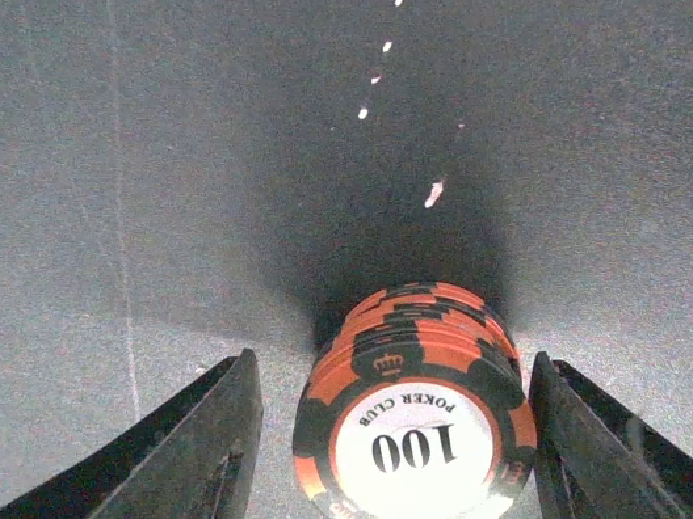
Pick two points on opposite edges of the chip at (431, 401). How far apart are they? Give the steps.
True span ≈ 3.5 cm
Edges: (299, 401), (526, 401)
Span in pixels = 526 - 299 = 227 px
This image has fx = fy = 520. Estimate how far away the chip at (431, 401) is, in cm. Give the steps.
Distance from the camera = focal length * true span / span in pixels = 520 * 3.5 / 227 = 8.0 cm
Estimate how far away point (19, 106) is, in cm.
9.4
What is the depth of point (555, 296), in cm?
10.6
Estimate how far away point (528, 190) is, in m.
0.100
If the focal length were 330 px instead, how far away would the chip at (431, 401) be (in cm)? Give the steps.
Distance from the camera = focal length * true span / span in pixels = 330 * 3.5 / 227 = 5.1 cm
